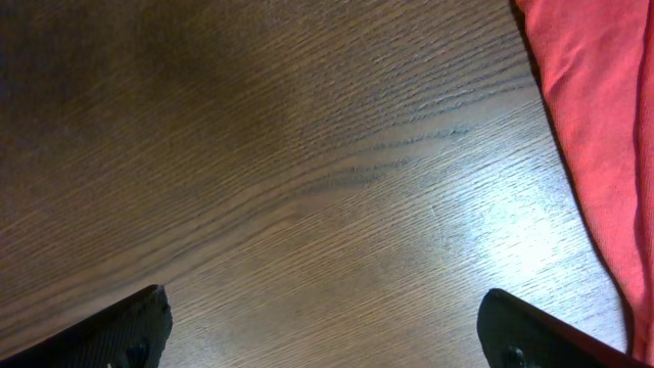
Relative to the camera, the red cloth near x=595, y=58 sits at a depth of 155 millimeters.
